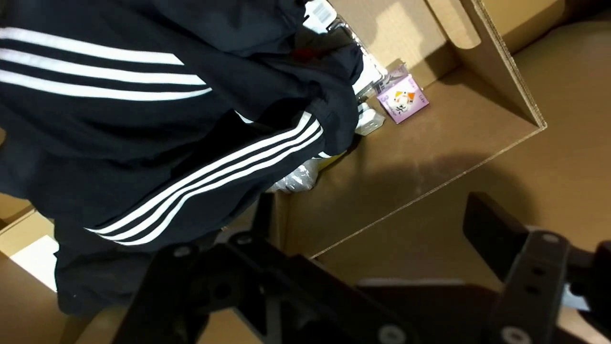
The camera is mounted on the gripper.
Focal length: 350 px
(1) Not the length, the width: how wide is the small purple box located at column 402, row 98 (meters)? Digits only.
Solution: 0.061
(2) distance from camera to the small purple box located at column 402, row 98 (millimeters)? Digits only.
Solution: 564
